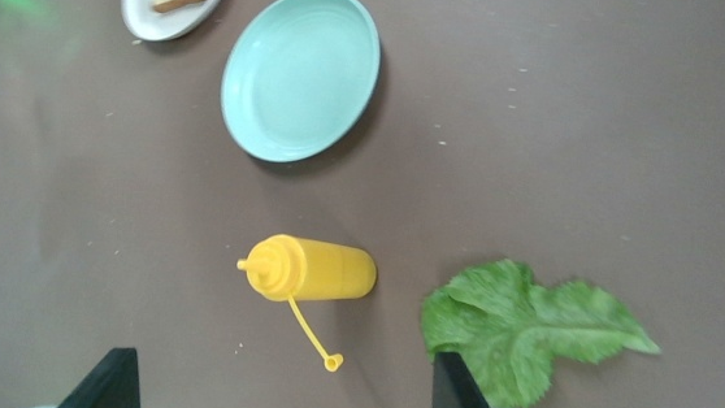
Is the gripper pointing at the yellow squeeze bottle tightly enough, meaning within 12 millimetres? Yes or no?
no
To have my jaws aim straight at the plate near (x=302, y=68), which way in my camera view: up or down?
up
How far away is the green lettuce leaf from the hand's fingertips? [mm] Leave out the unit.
290
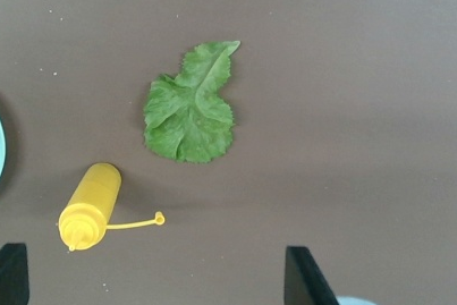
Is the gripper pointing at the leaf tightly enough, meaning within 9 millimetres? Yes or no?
no
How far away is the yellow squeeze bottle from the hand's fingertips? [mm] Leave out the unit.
285
